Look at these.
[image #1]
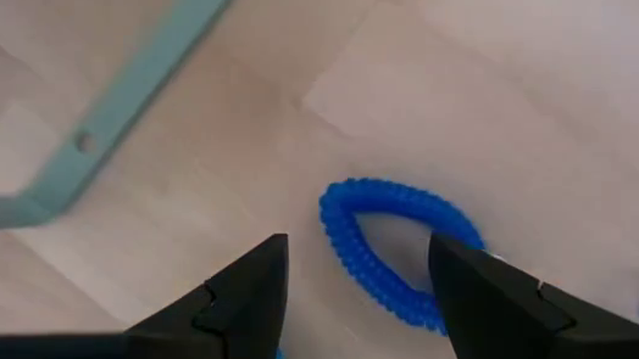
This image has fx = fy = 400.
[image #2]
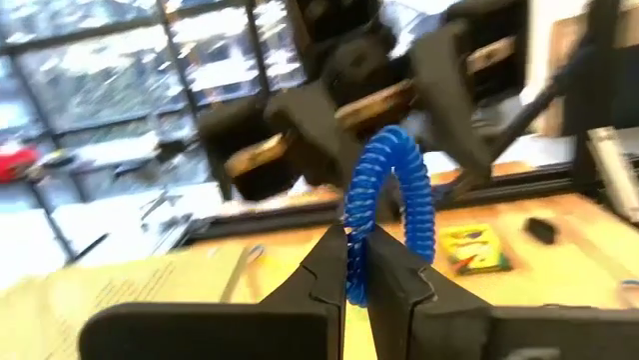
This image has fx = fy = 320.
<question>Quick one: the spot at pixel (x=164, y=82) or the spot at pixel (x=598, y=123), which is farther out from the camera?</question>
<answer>spot at pixel (x=164, y=82)</answer>
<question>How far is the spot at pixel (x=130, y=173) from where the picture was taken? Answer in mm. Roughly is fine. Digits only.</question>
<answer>3235</answer>
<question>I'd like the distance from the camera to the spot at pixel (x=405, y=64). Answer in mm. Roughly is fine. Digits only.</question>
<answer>179</answer>
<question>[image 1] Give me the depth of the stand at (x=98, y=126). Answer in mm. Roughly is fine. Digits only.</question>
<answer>133</answer>
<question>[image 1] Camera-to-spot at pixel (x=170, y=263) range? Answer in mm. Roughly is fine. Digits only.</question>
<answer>130</answer>
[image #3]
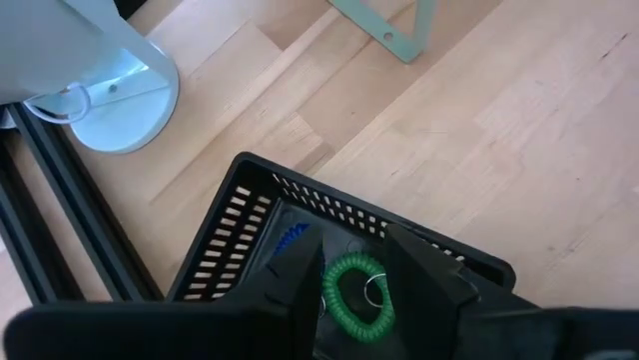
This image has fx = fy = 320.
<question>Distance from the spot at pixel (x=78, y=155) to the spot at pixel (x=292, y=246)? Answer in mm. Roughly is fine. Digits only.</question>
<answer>283</answer>
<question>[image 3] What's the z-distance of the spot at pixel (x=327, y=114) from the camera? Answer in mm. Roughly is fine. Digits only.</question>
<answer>239</answer>
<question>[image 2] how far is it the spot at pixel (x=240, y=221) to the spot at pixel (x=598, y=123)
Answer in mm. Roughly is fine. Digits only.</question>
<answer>647</answer>
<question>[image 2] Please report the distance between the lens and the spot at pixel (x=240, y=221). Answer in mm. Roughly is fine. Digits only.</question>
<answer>659</answer>
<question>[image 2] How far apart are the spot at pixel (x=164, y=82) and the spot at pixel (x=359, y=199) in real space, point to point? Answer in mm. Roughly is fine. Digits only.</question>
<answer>3524</answer>
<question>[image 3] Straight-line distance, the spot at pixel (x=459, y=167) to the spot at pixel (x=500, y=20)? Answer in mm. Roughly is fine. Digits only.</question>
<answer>111</answer>
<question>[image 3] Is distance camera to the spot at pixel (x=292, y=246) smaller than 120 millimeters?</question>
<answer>yes</answer>
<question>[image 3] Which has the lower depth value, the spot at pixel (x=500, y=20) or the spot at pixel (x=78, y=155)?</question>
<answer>spot at pixel (x=500, y=20)</answer>
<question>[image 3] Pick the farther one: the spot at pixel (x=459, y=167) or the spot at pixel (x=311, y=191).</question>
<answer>spot at pixel (x=459, y=167)</answer>
